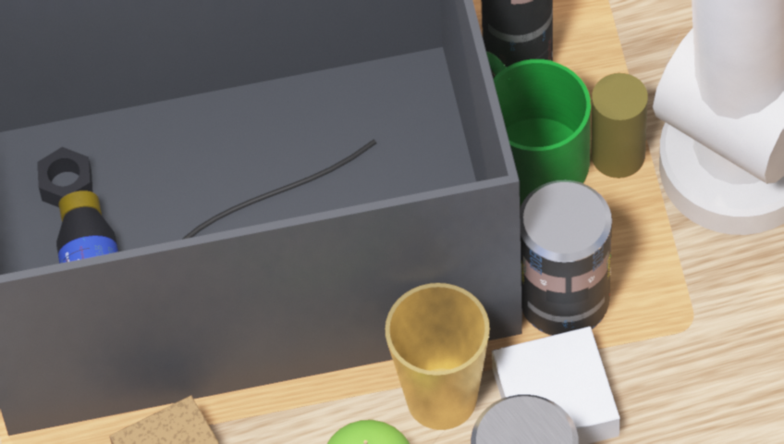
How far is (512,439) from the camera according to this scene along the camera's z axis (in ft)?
8.059

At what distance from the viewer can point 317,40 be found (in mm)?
2700

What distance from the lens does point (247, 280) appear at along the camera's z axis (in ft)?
8.109

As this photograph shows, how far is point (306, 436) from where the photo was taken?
2587 mm

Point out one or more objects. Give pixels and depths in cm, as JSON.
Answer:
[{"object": "can", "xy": [565, 257], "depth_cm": 251.4}, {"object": "box", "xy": [562, 379], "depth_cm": 256.7}]

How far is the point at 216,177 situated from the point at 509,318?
259 mm

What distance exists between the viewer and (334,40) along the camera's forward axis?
106.49 inches

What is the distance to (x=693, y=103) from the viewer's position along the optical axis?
256.6 cm

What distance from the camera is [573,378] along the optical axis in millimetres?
2567

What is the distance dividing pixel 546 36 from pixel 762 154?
0.213 m

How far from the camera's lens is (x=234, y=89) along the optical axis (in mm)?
2732

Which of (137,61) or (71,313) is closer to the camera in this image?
(71,313)

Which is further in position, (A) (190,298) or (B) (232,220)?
(B) (232,220)

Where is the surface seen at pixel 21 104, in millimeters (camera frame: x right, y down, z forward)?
(-278, -88, 2694)

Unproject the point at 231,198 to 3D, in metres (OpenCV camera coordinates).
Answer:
(-0.120, -0.018, 2.684)

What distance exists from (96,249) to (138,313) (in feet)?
0.492

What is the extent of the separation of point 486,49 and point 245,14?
0.186 m
